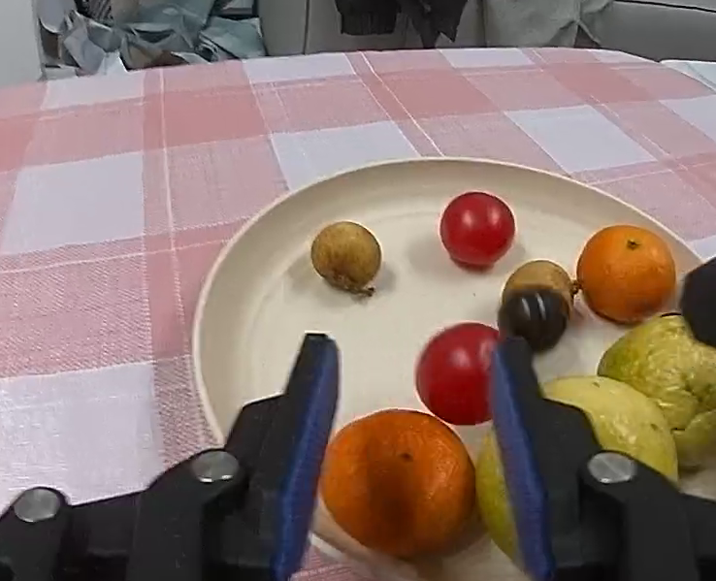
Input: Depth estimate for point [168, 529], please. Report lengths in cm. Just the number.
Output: 7.3
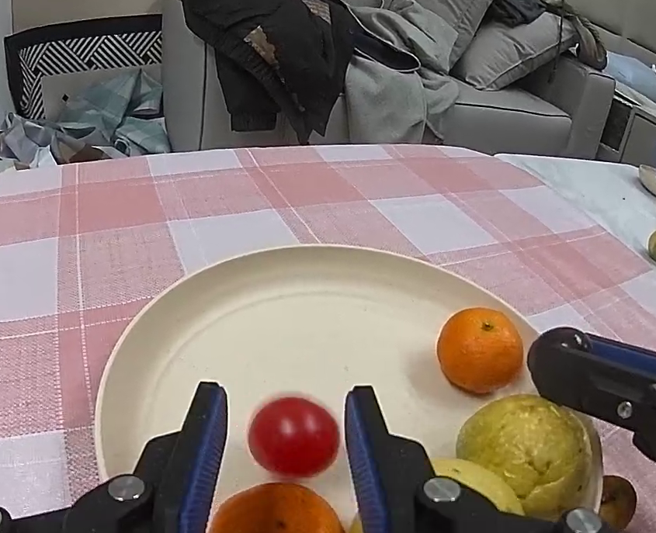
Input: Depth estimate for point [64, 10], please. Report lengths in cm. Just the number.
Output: 122.4
